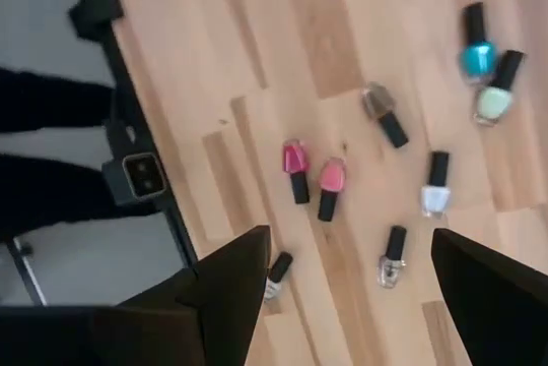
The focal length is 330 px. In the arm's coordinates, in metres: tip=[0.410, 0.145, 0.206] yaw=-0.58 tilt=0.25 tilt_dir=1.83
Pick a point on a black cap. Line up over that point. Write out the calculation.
Black cap: pixel (514, 56)
Spot straight below the gripper: (373, 161)
Error right in the image ≈ 0.111 m
Error up in the image ≈ 0.091 m
Image right, in the arm's axes = (cos(yaw), sin(yaw)) = (cos(-0.58), sin(-0.58)) = (0.836, -0.548)
Image up, in the arm's axes = (-sin(yaw), cos(yaw)) = (0.548, 0.836)
Move = error right · image right + error up · image up = 0.111 · (0.836, -0.548) + 0.091 · (0.548, 0.836) = (0.143, 0.015) m
Goal = tip + move = (0.410, 0.145) + (0.143, 0.015) = (0.553, 0.160) m
Distance to move = √(0.143² + 0.015²) = 0.144 m
Lined up already (within 0.02 m)? 0.144 ≥ 0.02, so no
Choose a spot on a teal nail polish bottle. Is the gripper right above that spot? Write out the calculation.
Teal nail polish bottle: pixel (477, 56)
Spot straight below the gripper: (373, 161)
Error right in the image ≈ 0.082 m
Error up in the image ≈ 0.092 m
Image right, in the arm's axes = (cos(yaw), sin(yaw)) = (cos(-0.58), sin(-0.58)) = (0.836, -0.548)
Image up, in the arm's axes = (-sin(yaw), cos(yaw)) = (0.548, 0.836)
Move = error right · image right + error up · image up = 0.082 · (0.836, -0.548) + 0.092 · (0.548, 0.836) = (0.119, 0.032) m
Goal = tip + move = (0.410, 0.145) + (0.119, 0.032) = (0.529, 0.177) m
Distance to move = √(0.119² + 0.032²) = 0.123 m
Lined up (within 0.02 m)? 0.123 ≥ 0.02, so no
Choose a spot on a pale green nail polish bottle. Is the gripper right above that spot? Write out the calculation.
Pale green nail polish bottle: pixel (495, 97)
Spot straight below the gripper: (373, 161)
Error right in the image ≈ 0.100 m
Error up in the image ≈ 0.059 m
Image right, in the arm's axes = (cos(yaw), sin(yaw)) = (cos(-0.58), sin(-0.58)) = (0.836, -0.548)
Image up, in the arm's axes = (-sin(yaw), cos(yaw)) = (0.548, 0.836)
Move = error right · image right + error up · image up = 0.100 · (0.836, -0.548) + 0.059 · (0.548, 0.836) = (0.116, -0.005) m
Goal = tip + move = (0.410, 0.145) + (0.116, -0.005) = (0.526, 0.140) m
Distance to move = √(0.116² + (-0.005)²) = 0.116 m
Lined up (within 0.02 m)? 0.116 ≥ 0.02, so no
